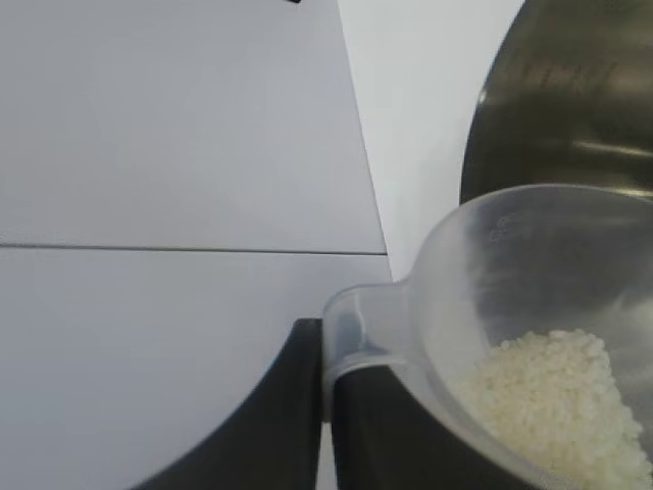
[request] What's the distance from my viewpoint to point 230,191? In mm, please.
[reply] Estimated at 457 millimeters.
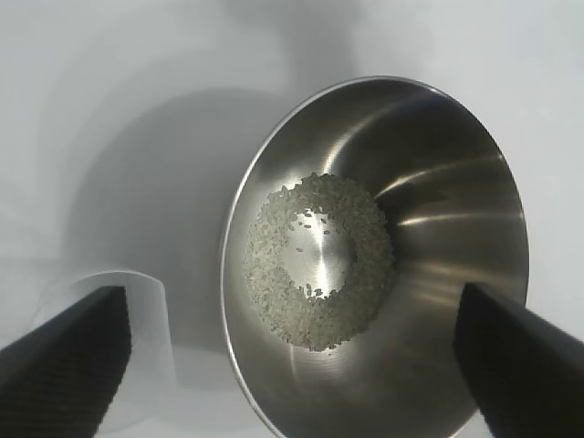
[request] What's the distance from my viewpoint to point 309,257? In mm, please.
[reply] Estimated at 340 millimeters.
